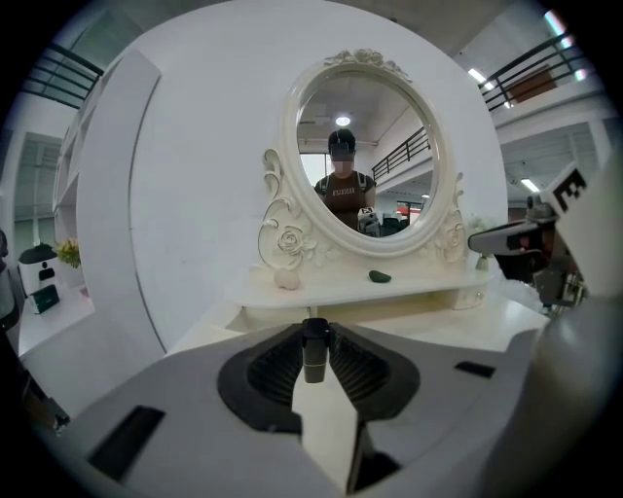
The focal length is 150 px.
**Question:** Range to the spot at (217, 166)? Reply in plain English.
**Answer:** Relative to the camera, the spot at (217, 166) sits at a depth of 367mm.

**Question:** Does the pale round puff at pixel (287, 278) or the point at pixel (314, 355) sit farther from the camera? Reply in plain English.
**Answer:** Out of the pale round puff at pixel (287, 278) and the point at pixel (314, 355), the one further from the camera is the pale round puff.

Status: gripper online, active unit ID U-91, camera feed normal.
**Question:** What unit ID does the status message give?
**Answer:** U-91

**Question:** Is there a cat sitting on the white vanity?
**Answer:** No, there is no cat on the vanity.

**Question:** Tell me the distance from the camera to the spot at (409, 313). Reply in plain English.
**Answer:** Looking through the camera, the spot at (409, 313) is about 324mm away.

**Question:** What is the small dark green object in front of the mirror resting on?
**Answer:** The white vanity's shelf

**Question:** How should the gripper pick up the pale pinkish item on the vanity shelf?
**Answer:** Close the jaws gently around its sides and lift it straight up, keeping clear of the carved frame.

